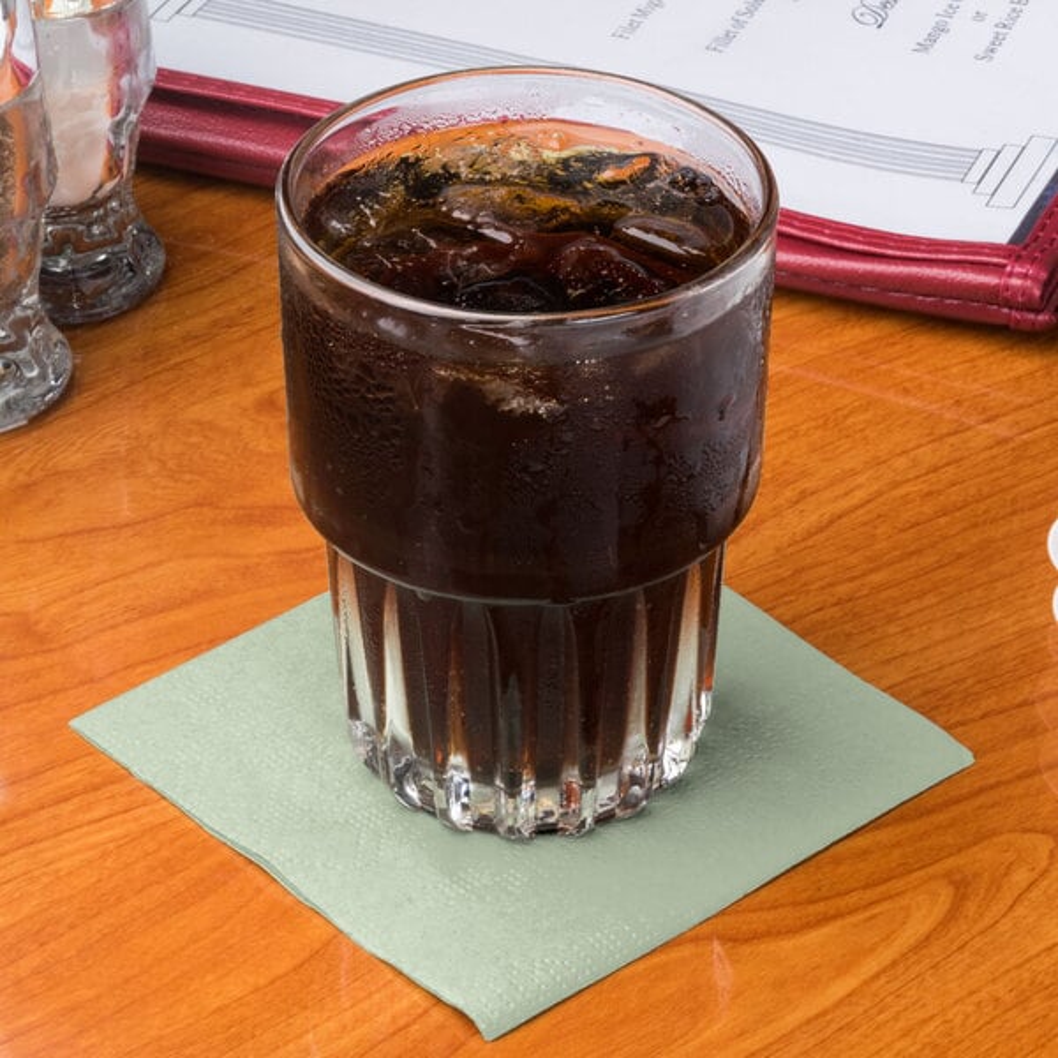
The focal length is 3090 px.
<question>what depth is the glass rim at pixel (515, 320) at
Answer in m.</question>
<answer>Approx. 0.518m.</answer>
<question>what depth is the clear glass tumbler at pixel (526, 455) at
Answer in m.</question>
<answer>Approx. 0.533m.</answer>
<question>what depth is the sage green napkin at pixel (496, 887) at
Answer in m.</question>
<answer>Approx. 0.575m.</answer>
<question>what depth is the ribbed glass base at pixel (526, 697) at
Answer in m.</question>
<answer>Approx. 0.578m.</answer>
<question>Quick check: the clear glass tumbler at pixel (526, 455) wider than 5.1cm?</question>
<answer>Yes.</answer>
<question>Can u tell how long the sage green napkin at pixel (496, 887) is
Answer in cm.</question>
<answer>Approx. 17.0cm.</answer>
